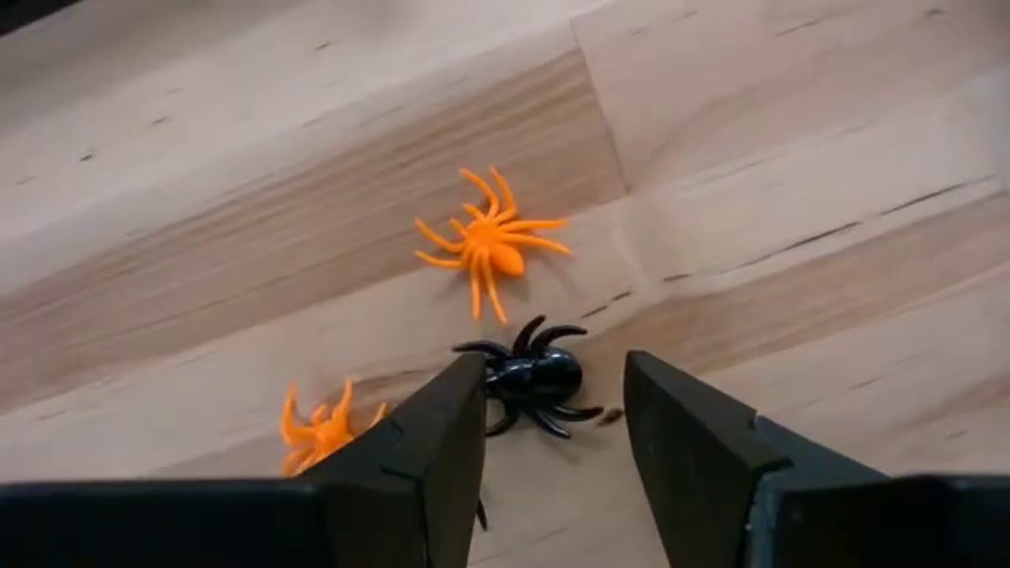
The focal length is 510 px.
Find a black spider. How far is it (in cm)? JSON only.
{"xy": [534, 371], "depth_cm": 11.6}
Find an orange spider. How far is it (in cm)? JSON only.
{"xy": [493, 235], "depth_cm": 11.7}
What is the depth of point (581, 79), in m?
0.12
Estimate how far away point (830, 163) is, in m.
0.11
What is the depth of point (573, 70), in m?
0.12
